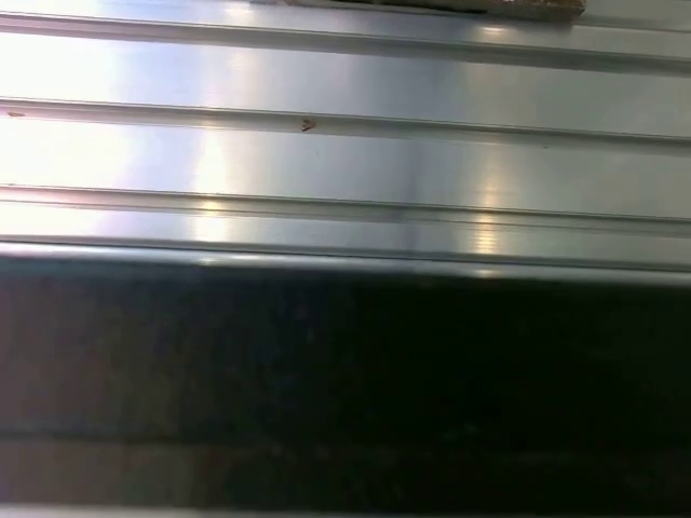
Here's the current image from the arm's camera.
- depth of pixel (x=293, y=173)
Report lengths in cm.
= 19.7
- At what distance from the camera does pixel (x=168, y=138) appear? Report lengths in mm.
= 195
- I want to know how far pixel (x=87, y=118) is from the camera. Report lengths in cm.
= 19.3
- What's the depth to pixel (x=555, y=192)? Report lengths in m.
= 0.201
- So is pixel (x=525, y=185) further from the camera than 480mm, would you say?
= No.
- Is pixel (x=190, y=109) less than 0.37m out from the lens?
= Yes.
